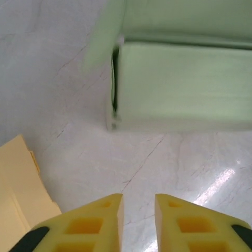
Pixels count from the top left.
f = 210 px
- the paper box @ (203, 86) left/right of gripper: right
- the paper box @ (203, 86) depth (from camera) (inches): 4
